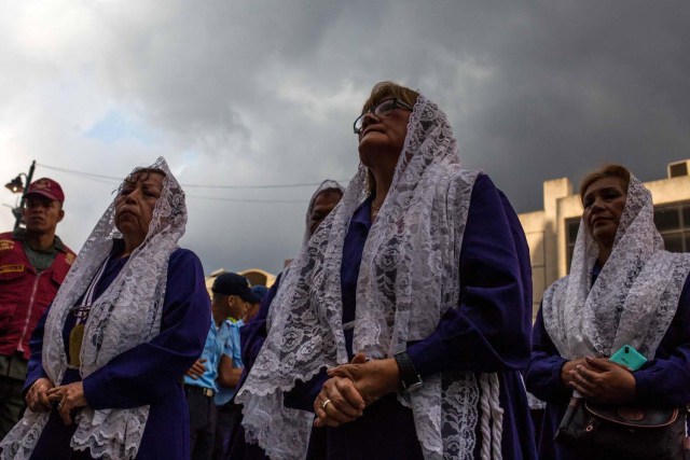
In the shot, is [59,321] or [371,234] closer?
[371,234]

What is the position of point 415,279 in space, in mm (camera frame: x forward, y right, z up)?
(1680, 188, -132)

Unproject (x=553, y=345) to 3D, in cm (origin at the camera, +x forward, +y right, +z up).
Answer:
(314, 104, -58)

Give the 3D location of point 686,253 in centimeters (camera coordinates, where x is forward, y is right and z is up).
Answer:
(296, 160, -11)

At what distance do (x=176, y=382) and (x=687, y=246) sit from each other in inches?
573

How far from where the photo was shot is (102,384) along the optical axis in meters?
2.50

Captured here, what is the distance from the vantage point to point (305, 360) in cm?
178

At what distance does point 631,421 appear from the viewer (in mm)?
2377

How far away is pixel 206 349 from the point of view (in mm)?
5289

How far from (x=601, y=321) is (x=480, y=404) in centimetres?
143

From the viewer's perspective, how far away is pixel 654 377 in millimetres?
2396

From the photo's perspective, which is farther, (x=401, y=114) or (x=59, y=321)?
(x=59, y=321)

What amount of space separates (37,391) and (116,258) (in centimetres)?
75

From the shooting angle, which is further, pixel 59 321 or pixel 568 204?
pixel 568 204

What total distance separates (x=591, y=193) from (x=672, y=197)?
1343cm

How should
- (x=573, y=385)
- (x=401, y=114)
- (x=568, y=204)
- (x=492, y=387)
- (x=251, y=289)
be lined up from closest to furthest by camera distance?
1. (x=492, y=387)
2. (x=401, y=114)
3. (x=573, y=385)
4. (x=251, y=289)
5. (x=568, y=204)

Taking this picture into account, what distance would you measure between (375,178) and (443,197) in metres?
0.46

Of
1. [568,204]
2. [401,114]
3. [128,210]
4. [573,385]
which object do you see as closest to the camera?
[401,114]

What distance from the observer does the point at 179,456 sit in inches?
104

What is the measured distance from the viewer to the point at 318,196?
149 inches

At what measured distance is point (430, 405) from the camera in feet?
5.05

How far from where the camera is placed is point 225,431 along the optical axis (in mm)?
5633

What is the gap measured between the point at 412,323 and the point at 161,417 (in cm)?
148
